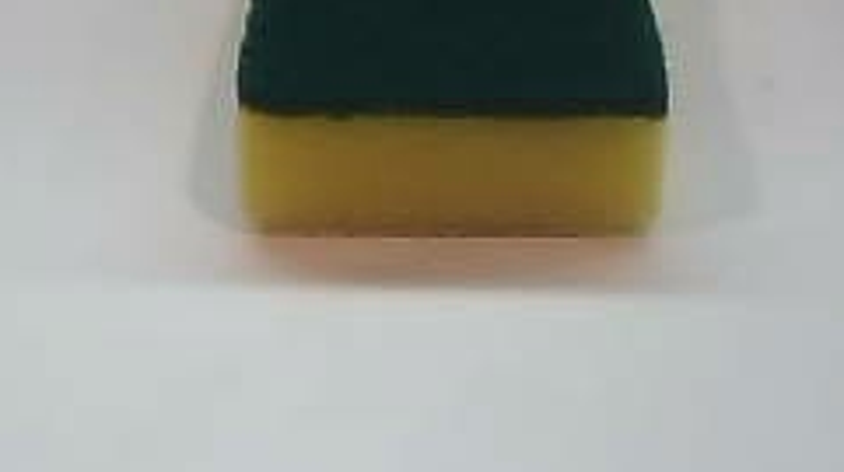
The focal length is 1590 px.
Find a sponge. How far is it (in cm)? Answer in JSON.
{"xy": [450, 68], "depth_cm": 25.9}
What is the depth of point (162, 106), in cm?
30.2
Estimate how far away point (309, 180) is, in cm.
26.5
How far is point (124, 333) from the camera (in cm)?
26.1
